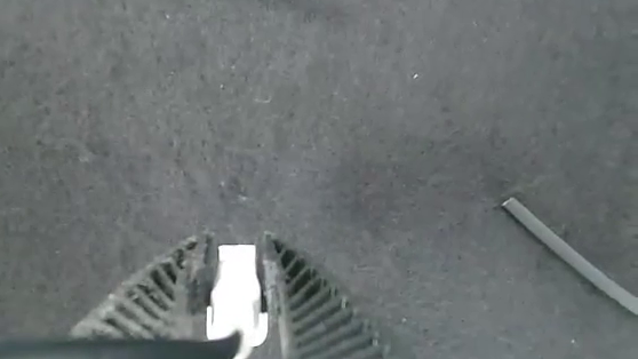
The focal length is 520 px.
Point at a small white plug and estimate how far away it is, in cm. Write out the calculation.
Pixel: (234, 297)
Endpoints: (209, 304), (263, 304)
Apparent span = 263 − 209 = 54 px
Actual span ≈ 1.2 cm
Depth = focal length × actual span ÷ apparent span = 520 × 1.2 ÷ 54 = 11.6 cm
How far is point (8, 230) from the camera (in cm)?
18.9
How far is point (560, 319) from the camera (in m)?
0.182
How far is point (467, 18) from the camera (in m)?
0.171
